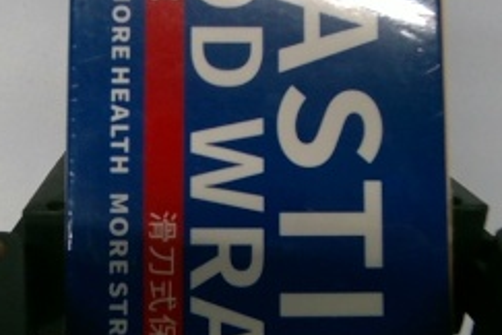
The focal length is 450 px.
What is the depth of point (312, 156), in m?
0.055
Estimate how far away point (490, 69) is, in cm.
16.7
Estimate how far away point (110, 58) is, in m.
0.056
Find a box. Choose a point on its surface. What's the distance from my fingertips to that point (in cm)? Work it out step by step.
Where the fingertips would meet: pixel (230, 164), depth: about 11.2 cm
Box: pixel (259, 261), depth: about 5.5 cm
Forward = object depth - fingertip depth = 5.5 - 11.2 = -5.7 cm
Right of the fingertips: about -0.1 cm
Down from the fingertips: about 0.8 cm
Total distance = sqrt(forward^2 + right^2 + down^2) = sqrt((-5.7)^2 + (-0.1)^2 + 0.8^2) = 5.8 cm
